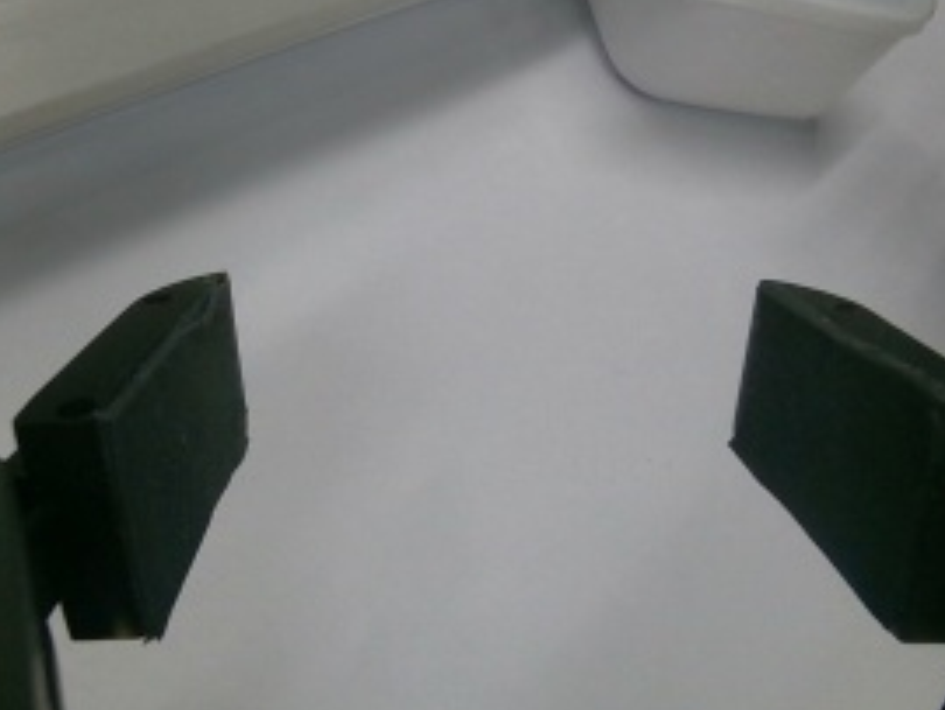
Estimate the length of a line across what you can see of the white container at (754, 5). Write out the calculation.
True size ≈ 12.6 cm
Edges: (596, 22), (925, 22)
Size in pixels = 925 - 596 = 329 px
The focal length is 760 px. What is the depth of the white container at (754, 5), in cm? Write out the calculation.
Depth = focal length * true size / size in pixels = 760 * 12.6 / 329 = 29.1 cm
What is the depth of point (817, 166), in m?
0.338
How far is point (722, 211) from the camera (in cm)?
30.3
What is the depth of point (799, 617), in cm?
22.2
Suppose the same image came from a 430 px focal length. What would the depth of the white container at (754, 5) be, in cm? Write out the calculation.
Depth = focal length * true size / size in pixels = 430 * 12.6 / 329 = 16.5 cm
